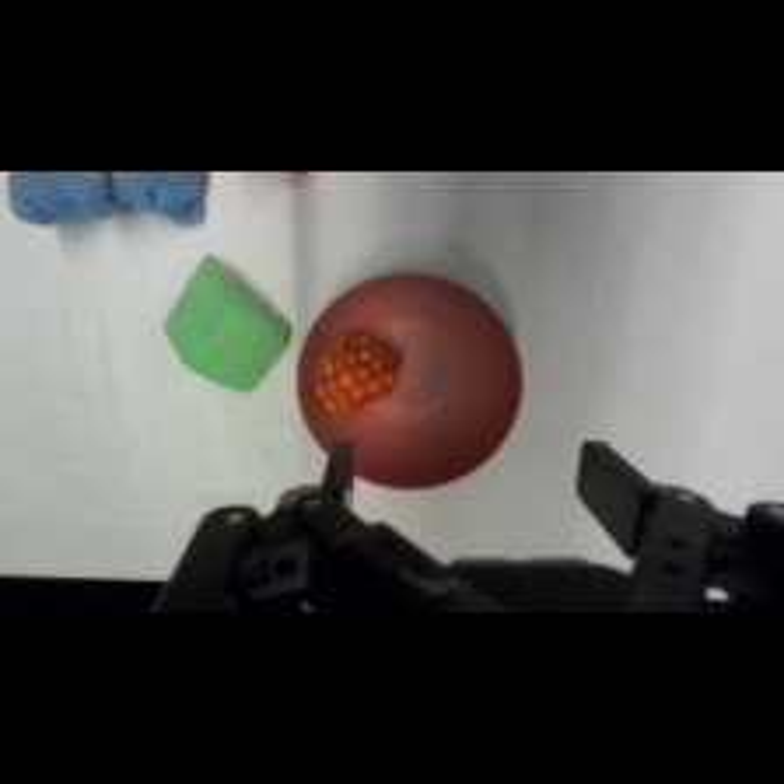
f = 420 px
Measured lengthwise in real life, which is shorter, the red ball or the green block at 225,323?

The red ball

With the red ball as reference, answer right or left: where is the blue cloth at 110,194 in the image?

Left

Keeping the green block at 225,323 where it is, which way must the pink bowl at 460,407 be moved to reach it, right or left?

Left

